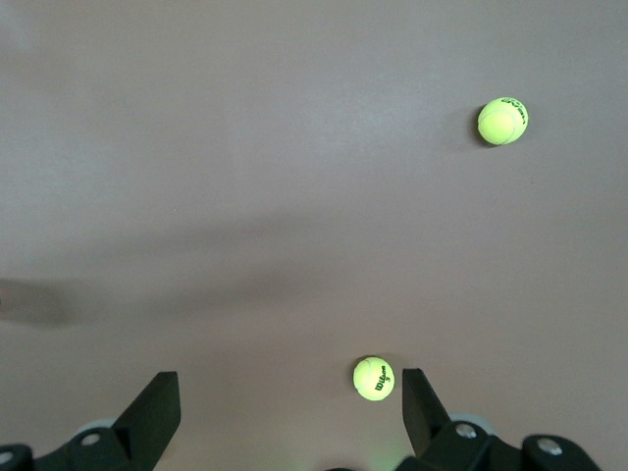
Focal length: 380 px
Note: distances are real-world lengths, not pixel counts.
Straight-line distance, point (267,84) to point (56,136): 34.5 cm.
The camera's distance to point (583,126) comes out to 58.8 cm.
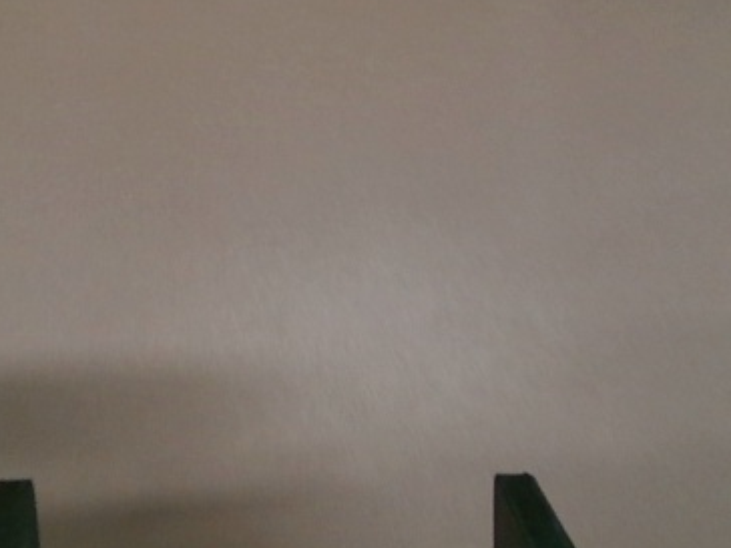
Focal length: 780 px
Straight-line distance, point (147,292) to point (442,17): 16.6 cm.
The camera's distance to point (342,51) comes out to 31.4 cm.
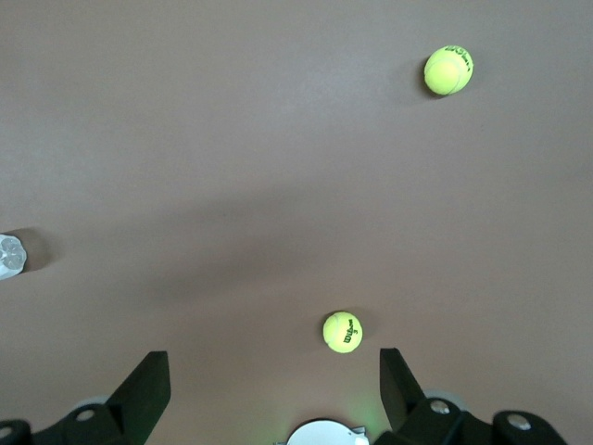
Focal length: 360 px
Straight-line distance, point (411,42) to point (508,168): 26.2 cm.
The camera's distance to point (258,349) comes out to 67.4 cm.
